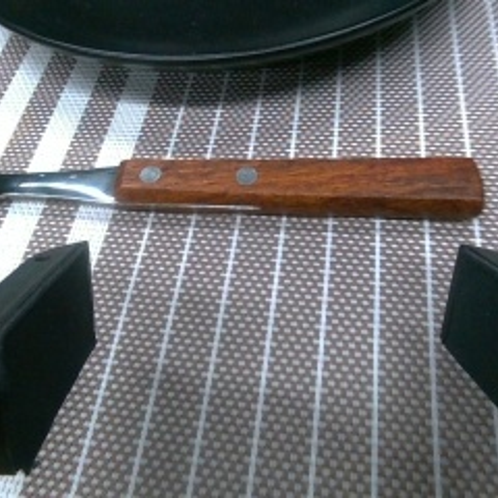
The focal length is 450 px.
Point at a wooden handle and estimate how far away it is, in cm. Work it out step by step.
Position in the image: (424, 187)
Opposite edges: (117, 188), (482, 188)
Apparent size = 482 − 117 = 365 px
Actual size ≈ 9.9 cm
Distance from the camera = focal length × actual size ÷ apparent size = 450 × 9.9 ÷ 365 = 12.2 cm
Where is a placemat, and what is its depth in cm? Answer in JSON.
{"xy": [274, 384], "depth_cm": 10.5}
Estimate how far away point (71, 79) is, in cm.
16.5
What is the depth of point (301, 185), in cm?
12.3
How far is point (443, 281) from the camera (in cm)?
11.3
